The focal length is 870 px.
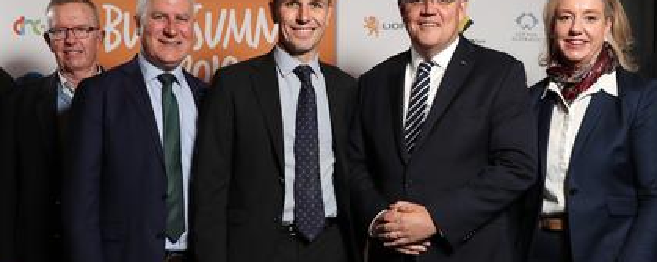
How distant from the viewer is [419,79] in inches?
88.2

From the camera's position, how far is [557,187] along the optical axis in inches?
86.8

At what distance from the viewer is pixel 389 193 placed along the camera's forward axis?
7.22 ft

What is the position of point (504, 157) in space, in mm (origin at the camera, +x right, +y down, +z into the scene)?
(433, 66, 2137)

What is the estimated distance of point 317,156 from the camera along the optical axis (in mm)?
2315

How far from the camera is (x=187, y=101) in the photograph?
246 centimetres

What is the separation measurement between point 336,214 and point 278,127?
0.93ft

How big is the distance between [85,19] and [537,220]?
5.33ft

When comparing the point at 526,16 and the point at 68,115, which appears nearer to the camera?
the point at 68,115

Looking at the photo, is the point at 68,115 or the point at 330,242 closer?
the point at 330,242

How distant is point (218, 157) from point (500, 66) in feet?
2.51

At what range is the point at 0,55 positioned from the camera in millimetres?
3790

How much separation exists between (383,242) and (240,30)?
6.17 feet

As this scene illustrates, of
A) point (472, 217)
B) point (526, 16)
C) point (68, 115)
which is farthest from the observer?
point (526, 16)

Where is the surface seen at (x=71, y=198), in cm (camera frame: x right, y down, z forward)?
(-69, 18, 234)

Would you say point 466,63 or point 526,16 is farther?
point 526,16

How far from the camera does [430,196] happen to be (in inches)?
84.2

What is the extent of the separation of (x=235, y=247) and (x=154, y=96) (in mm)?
493

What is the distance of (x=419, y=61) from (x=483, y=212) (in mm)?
438

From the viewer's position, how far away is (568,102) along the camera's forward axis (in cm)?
223

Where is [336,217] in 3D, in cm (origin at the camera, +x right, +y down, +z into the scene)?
(2, 23, 236)

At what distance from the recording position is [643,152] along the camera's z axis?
2.14 meters

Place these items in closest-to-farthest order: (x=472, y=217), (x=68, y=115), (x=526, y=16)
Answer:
1. (x=472, y=217)
2. (x=68, y=115)
3. (x=526, y=16)
